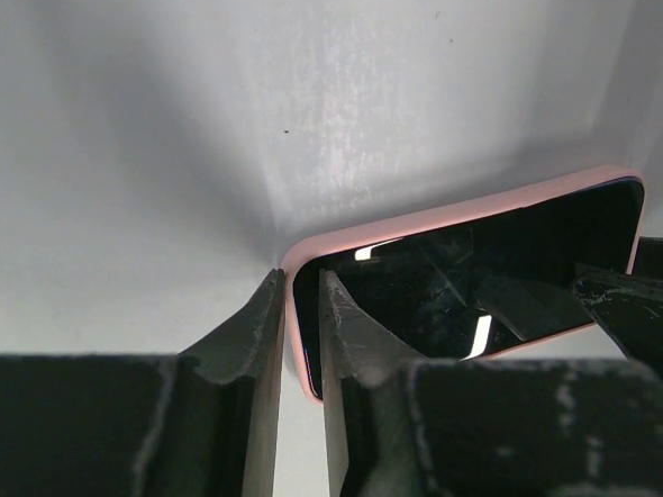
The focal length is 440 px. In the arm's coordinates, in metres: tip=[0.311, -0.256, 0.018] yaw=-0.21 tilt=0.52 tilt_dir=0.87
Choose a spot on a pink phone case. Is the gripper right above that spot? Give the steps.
Pink phone case: pixel (379, 232)
Going straight down, the gripper lands at: (297, 275)
Gap right in the image ≈ 0.030 m
Gap up in the image ≈ 0.012 m
Image right, in the arm's axes = (cos(yaw), sin(yaw)) = (cos(-0.21), sin(-0.21)) = (0.978, -0.208)
Image up, in the arm's axes = (-sin(yaw), cos(yaw)) = (0.208, 0.978)
Move = gap right × image right + gap up × image up = 0.030 × (0.978, -0.208) + 0.012 × (0.208, 0.978) = (0.032, 0.005) m
Goal = tip + move = (0.311, -0.256) + (0.032, 0.005) = (0.343, -0.251) m
Length of the move = √(0.032² + 0.005²) = 0.032 m
Lined up (within 0.02 m)? 0.032 ≥ 0.02, so no
